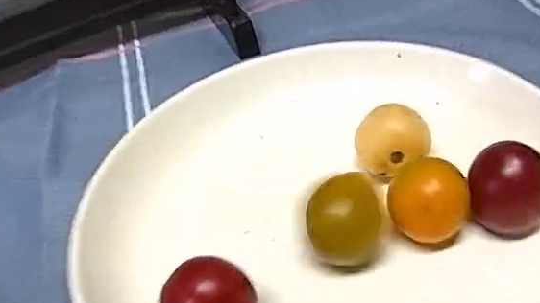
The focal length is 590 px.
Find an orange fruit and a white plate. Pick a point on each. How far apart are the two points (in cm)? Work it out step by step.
Orange fruit: pixel (426, 197), depth ≈ 24.2 cm
White plate: pixel (218, 174), depth ≈ 32.2 cm
Gap in the image plane ≈ 8.9 cm
Depth gap = 32.2 - 24.2 = 8.0 cm
Straight-line distance = sqrt(gap in the image plane^2 + depth gap^2) = sqrt(8.9^2 + 8.0^2) = 12.0 cm
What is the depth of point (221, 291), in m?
0.225
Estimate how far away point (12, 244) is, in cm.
32.4
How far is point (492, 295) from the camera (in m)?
0.233
